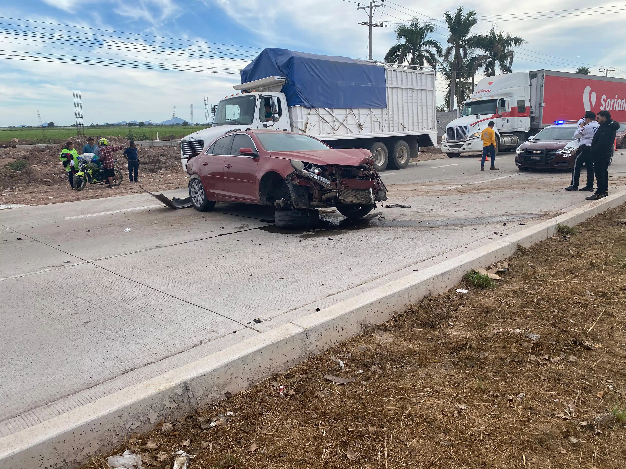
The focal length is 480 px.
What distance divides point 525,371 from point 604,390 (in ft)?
1.53

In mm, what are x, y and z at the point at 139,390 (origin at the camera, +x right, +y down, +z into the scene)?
(-1004, 901, 2760)

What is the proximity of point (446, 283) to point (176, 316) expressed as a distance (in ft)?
8.72

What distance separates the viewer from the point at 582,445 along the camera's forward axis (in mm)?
2484

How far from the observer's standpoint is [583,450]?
8.03 feet

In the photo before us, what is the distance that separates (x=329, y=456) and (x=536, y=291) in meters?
3.14

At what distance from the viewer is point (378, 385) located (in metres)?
3.16

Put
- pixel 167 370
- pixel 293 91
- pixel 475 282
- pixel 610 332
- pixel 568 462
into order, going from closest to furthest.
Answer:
pixel 568 462 → pixel 167 370 → pixel 610 332 → pixel 475 282 → pixel 293 91

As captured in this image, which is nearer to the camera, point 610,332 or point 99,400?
point 99,400

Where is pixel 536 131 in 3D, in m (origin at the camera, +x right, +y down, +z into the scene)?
(12.38, -5.71, 26.45)

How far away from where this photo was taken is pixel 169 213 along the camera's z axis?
10.3 meters

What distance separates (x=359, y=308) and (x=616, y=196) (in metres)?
7.86

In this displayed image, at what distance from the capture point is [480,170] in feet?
56.9

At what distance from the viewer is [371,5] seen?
1553 inches

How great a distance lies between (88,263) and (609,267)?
628cm

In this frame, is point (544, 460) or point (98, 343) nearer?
point (544, 460)

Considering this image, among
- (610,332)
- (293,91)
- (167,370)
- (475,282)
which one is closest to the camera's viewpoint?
(167,370)

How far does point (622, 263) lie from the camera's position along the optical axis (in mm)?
5312

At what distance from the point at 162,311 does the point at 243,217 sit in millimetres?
5052

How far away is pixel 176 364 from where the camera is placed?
3266mm

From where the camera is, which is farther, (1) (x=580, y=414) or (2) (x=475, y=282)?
(2) (x=475, y=282)

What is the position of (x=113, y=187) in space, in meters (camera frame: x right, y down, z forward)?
(-7.18, -1.68, 17.22)

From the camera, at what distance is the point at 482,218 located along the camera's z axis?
8.32 metres
